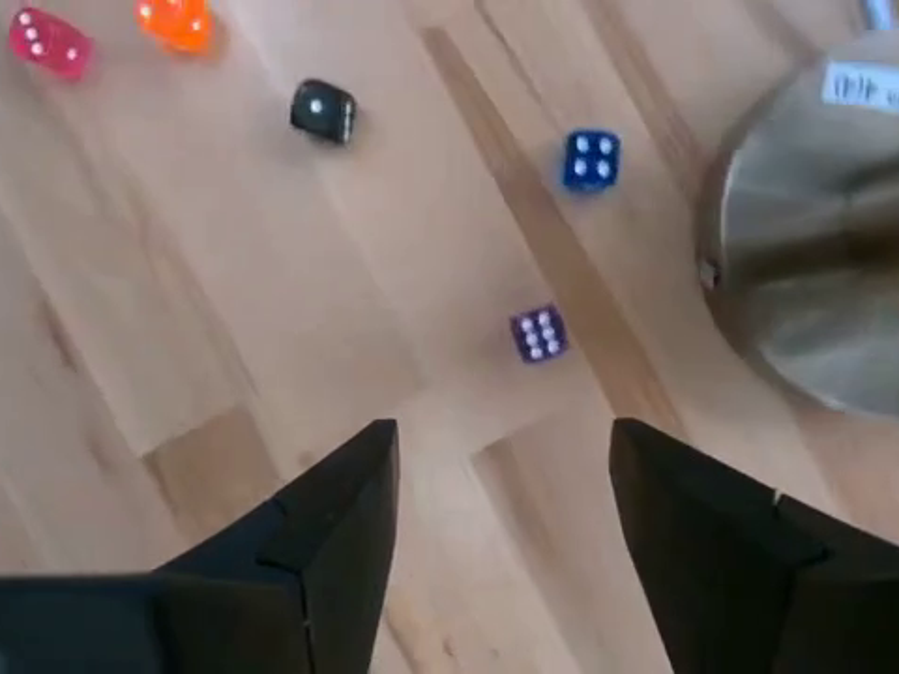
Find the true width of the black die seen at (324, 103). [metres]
approx. 0.016 metres
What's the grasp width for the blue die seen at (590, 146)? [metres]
approx. 0.015 metres
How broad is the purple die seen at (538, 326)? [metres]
approx. 0.014 metres
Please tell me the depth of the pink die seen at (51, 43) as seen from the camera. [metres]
approx. 0.167 metres
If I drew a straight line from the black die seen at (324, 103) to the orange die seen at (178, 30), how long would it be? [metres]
approx. 0.047 metres
